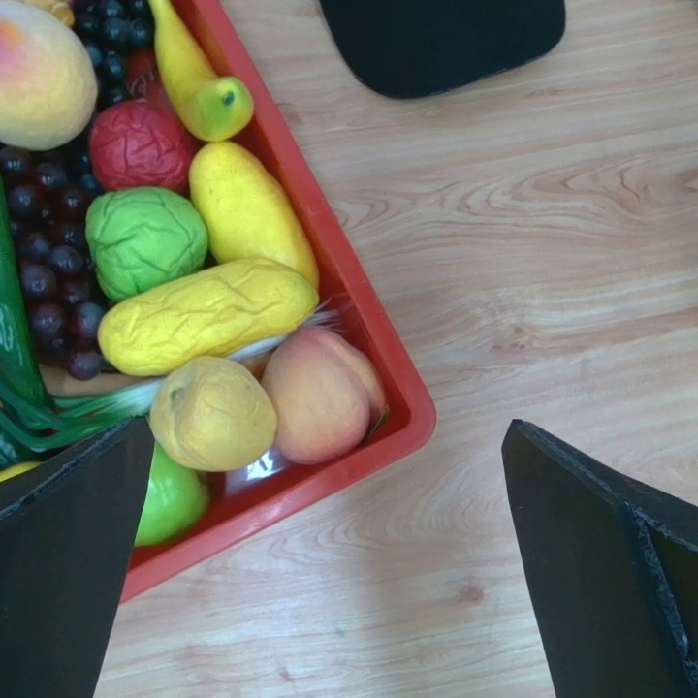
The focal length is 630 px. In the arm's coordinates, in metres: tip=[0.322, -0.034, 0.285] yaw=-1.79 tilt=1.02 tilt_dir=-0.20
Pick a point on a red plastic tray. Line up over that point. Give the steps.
Red plastic tray: pixel (398, 436)
Spot straight below the gripper: (336, 442)
Offset right in the image ≈ 0.034 m
Offset up in the image ≈ 0.003 m
Image right, in the arm's axes = (cos(yaw), sin(yaw)) = (cos(-1.79), sin(-1.79)) = (-0.217, -0.976)
Image up, in the arm's axes = (-sin(yaw), cos(yaw)) = (0.976, -0.217)
Move = offset right × image right + offset up × image up = 0.034 × (-0.217, -0.976) + 0.003 × (0.976, -0.217) = (-0.004, -0.034) m
Target = tip + move = (0.322, -0.034) + (-0.004, -0.034) = (0.318, -0.068) m
Distance to move = √((-0.004)² + (-0.034)²) = 0.034 m
Lined up before the move (within 0.02 m)? 0.034 ≥ 0.02, so no
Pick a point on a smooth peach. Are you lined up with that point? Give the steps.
Smooth peach: pixel (321, 393)
Spot straight below the gripper: (336, 442)
Offset right in the image ≈ -0.008 m
Offset up in the image ≈ 0.027 m
Image right, in the arm's axes = (cos(yaw), sin(yaw)) = (cos(-1.79), sin(-1.79)) = (-0.217, -0.976)
Image up, in the arm's axes = (-sin(yaw), cos(yaw)) = (0.976, -0.217)
Move = offset right × image right + offset up × image up = -0.008 × (-0.217, -0.976) + 0.027 × (0.976, -0.217) = (0.028, 0.002) m
Target = tip + move = (0.322, -0.034) + (0.028, 0.002) = (0.350, -0.032) m
Distance to move = √(0.028² + 0.002²) = 0.028 m
Lined up (within 0.02 m)? 0.028 ≥ 0.02, so no
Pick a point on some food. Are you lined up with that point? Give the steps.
Food: pixel (204, 313)
Spot straight below the gripper: (336, 442)
Offset right in the image ≈ -0.070 m
Offset up in the image ≈ 0.066 m
Image right, in the arm's axes = (cos(yaw), sin(yaw)) = (cos(-1.79), sin(-1.79)) = (-0.217, -0.976)
Image up, in the arm's axes = (-sin(yaw), cos(yaw)) = (0.976, -0.217)
Move = offset right × image right + offset up × image up = -0.070 × (-0.217, -0.976) + 0.066 × (0.976, -0.217) = (0.080, 0.054) m
Target = tip + move = (0.322, -0.034) + (0.080, 0.054) = (0.402, 0.020) m
Distance to move = √(0.080² + 0.054²) = 0.097 m
Lined up (within 0.02 m)? 0.097 ≥ 0.02, so no
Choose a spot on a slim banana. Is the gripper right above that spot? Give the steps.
Slim banana: pixel (198, 66)
Spot straight below the gripper: (336, 442)
Offset right in the image ≈ -0.091 m
Offset up in the image ≈ 0.236 m
Image right, in the arm's axes = (cos(yaw), sin(yaw)) = (cos(-1.79), sin(-1.79)) = (-0.217, -0.976)
Image up, in the arm's axes = (-sin(yaw), cos(yaw)) = (0.976, -0.217)
Move = offset right × image right + offset up × image up = -0.091 × (-0.217, -0.976) + 0.236 × (0.976, -0.217) = (0.250, 0.038) m
Target = tip + move = (0.322, -0.034) + (0.250, 0.038) = (0.572, 0.004) m
Distance to move = √(0.250² + 0.038²) = 0.253 m
Lined up (within 0.02 m)? 0.253 ≥ 0.02, so no
